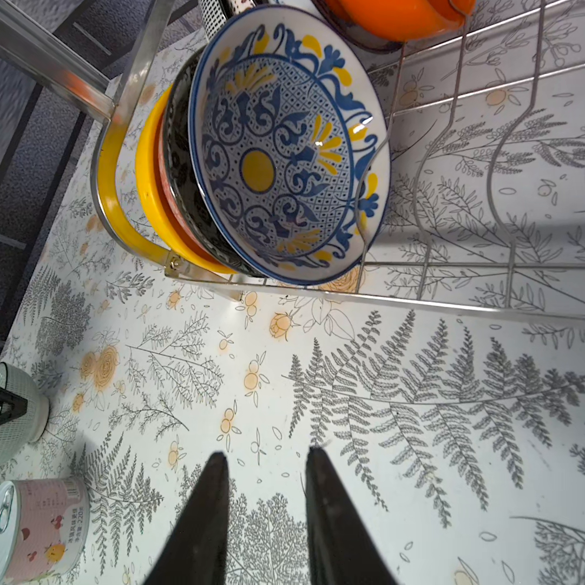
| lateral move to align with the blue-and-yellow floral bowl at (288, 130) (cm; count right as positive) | 1.3 |
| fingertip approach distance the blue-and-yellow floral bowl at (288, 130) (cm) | 16.8 |
